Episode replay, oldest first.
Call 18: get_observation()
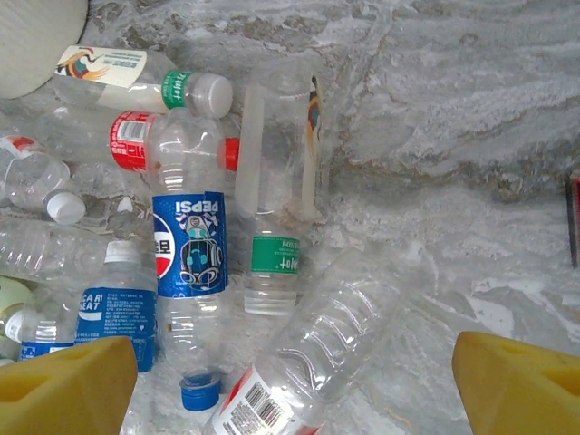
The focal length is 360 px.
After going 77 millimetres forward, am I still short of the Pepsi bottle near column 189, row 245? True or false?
true
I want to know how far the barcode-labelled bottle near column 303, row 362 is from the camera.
240 millimetres
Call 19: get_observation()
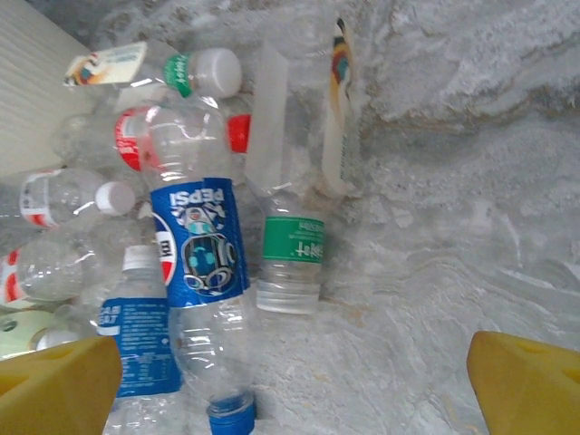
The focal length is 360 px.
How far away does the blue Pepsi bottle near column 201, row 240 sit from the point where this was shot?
219 millimetres
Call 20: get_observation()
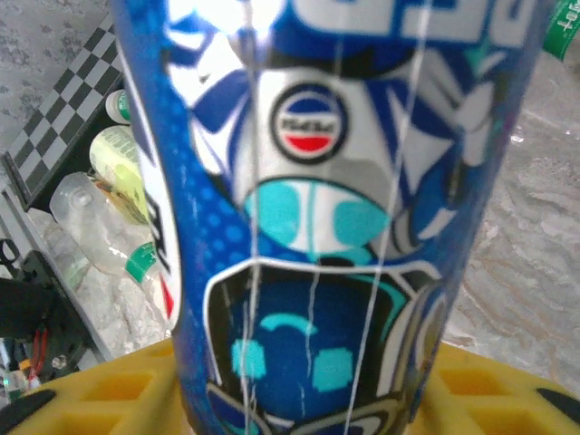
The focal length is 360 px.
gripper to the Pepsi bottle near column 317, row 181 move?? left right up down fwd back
right by 2 millimetres, up by 57 millimetres, back by 27 millimetres
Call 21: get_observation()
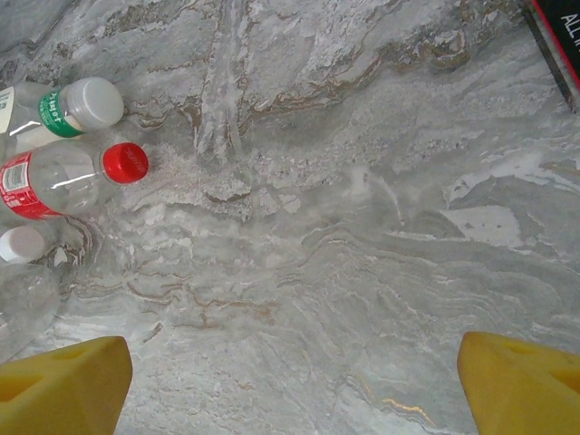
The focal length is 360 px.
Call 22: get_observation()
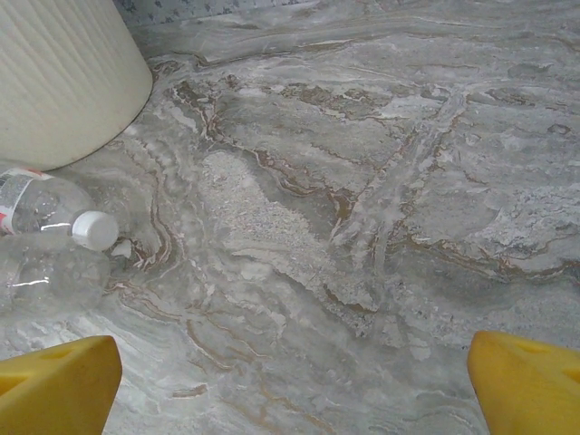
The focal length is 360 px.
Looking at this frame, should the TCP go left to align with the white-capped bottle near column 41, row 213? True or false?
true
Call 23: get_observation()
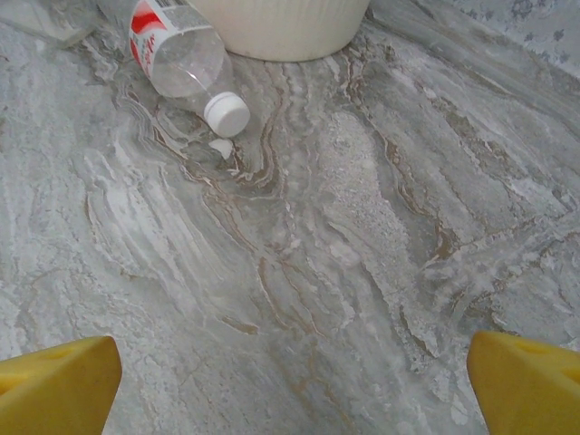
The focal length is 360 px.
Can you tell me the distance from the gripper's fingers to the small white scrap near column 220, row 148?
231 millimetres
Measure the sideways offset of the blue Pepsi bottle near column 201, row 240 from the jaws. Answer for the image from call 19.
left by 56 millimetres
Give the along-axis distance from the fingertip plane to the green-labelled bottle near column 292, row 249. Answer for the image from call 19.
116 millimetres
